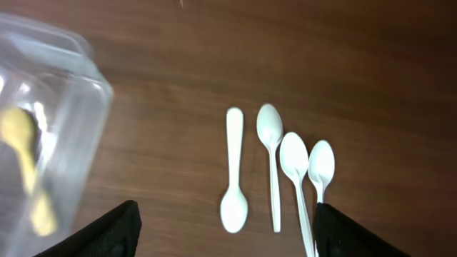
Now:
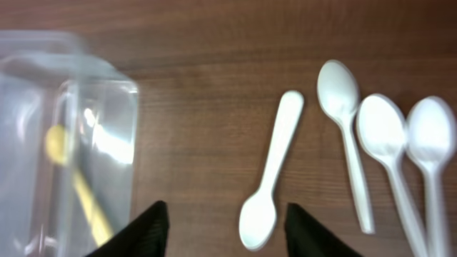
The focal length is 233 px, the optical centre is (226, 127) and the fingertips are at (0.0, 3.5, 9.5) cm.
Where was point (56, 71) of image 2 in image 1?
[40, 59]
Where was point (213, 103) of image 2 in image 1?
[177, 116]
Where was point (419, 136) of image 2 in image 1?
[315, 165]
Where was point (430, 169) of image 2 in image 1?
[321, 189]
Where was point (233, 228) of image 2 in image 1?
[179, 221]
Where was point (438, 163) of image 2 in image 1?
[325, 185]
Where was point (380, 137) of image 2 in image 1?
[292, 163]
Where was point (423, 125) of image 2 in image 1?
[318, 158]
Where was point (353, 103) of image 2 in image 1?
[278, 135]
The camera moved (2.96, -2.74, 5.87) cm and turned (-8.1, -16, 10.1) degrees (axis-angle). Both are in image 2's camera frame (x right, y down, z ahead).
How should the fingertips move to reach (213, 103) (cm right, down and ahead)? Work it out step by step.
Match in image 1: (177, 116)
Lens distortion: small
With the camera's turn undone = (177, 116) rotated by (8.1, 16, -10.1) degrees = (238, 86)
Disparity in x = 238 - 213 = 25 px
Pixels from centre = 238 - 226 = 12 px
Depth = (focal length · move right - pixels from centre · move ahead) / disparity = (233 · 2.96 - 12 · 5.87) / 25 = (689.68 - 70.44) / 25 = 619.24 / 25 = 24.8 cm
Right of the camera = (x - centre x) · depth / focal length = (213 - 226) · 24.8 / 233 = -1.4 cm
Down from the camera = (y - centre y) · depth / focal length = (103 - 127) · 24.8 / 233 = -2.6 cm
From the fingertips = (right, down, depth) - fingertips = (-1.4, -2.6, 24.8) - (0.0, 3.5, 9.5) = (-1.4, -6.1, 15.3) cm
Would the fingertips close on that exact spot? no
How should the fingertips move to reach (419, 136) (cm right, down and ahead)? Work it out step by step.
Match in image 1: (315, 165)
Lens distortion: small
With the camera's turn undone = (315, 165) rotated by (8.1, 16, -10.1) degrees = (403, 110)
Disparity in y = 110 - 136 = -26 px
Pixels from centre = 110 - 127 = -17 px
Depth = (focal length · move down - pixels from centre · move ahead) / disparity = (233 · (-2.74) - (-17) · 5.87) / (-26) = (-638.42 - (-99.79)) / (-26) = -538.63 / (-26) = 20.7 cm
Right of the camera ≈ 17.5 cm
Down from the camera ≈ 0.8 cm
From the fingertips = (right, down, depth) - fingertips = (17.5, 0.8, 20.7) - (0.0, 3.5, 9.5) = (17.5, -2.7, 11.2) cm
Would the fingertips close on that exact spot? no
